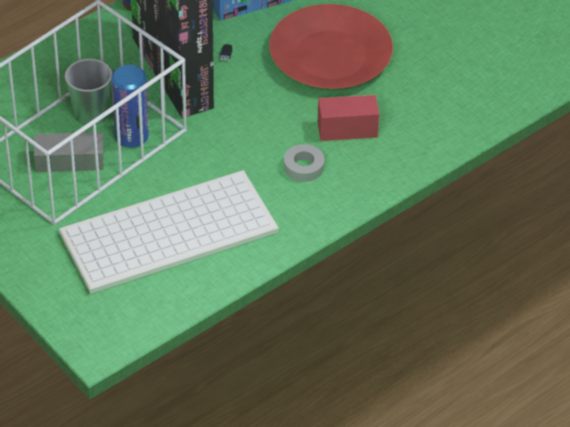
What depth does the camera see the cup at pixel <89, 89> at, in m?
about 3.37 meters
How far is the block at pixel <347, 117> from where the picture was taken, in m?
about 3.31 meters
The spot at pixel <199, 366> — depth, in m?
about 3.84 meters
